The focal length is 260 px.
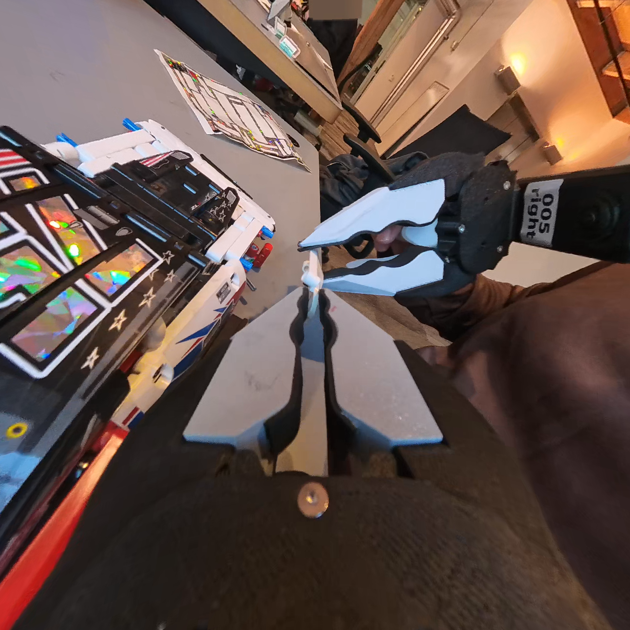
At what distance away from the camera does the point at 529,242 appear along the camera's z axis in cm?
18.6

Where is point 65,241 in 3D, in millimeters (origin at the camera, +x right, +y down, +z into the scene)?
(-72, -21, 76)

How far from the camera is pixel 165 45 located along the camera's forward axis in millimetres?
371

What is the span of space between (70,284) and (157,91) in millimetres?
340

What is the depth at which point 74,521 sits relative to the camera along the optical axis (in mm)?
66

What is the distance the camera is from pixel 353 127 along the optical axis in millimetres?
4693

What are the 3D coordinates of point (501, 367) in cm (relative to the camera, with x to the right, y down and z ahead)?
(15.0, 4.2, 21.3)

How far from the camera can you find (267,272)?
23.9 centimetres

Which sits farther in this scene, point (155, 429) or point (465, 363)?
point (465, 363)

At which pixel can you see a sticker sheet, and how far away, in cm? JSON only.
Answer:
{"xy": [235, 109], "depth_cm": 39.8}

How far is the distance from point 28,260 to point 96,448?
0.054 metres

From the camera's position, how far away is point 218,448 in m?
0.062

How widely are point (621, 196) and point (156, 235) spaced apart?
209 mm

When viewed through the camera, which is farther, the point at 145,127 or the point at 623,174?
the point at 145,127

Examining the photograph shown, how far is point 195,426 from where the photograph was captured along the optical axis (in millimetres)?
67

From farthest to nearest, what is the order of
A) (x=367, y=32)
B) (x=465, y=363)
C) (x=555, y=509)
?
(x=367, y=32) → (x=465, y=363) → (x=555, y=509)

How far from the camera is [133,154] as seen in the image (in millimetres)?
147

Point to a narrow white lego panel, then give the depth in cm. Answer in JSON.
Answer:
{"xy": [312, 269], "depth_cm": 14.2}

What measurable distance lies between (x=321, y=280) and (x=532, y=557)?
119 mm
